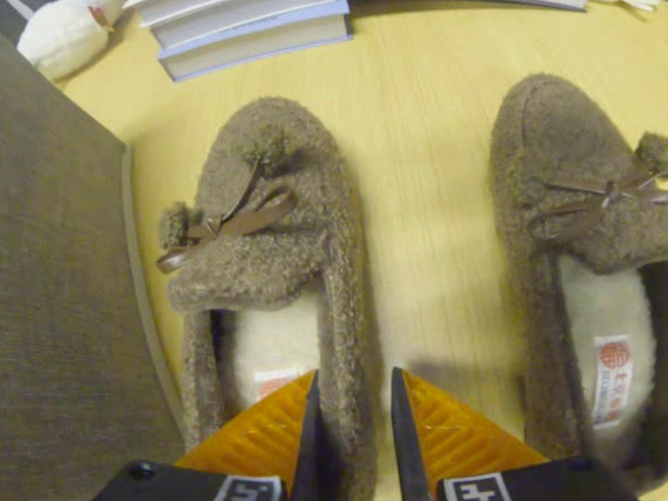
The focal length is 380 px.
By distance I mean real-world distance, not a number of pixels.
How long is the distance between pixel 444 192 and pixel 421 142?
0.152ft

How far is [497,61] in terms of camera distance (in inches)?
10.25

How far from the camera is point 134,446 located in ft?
0.500

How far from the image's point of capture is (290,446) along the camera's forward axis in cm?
9.5

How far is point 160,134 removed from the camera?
11.31 inches

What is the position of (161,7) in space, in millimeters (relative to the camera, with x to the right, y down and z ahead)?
(-156, -235, 239)

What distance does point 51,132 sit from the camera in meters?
0.175

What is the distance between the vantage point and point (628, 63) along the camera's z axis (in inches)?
9.56

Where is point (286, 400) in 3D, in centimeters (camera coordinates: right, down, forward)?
(-1.8, 6.0, 12.4)

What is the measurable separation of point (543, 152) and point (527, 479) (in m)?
0.151

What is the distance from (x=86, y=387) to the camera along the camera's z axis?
144mm

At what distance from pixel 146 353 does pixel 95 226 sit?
95 mm

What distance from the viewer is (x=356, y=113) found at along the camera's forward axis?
26.2 cm

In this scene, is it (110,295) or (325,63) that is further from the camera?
(325,63)

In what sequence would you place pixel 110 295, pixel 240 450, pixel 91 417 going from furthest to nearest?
1. pixel 110 295
2. pixel 91 417
3. pixel 240 450

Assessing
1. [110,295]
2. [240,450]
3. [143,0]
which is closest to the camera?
[240,450]

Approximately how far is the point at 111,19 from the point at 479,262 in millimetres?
567

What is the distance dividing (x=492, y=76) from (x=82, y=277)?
0.327 metres

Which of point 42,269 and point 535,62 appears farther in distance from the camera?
point 535,62

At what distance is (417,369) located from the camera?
0.631ft

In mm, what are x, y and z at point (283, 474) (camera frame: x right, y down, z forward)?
(-14, 64, 80)

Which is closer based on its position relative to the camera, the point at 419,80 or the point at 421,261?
the point at 421,261

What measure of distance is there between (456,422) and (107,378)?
16.8 centimetres
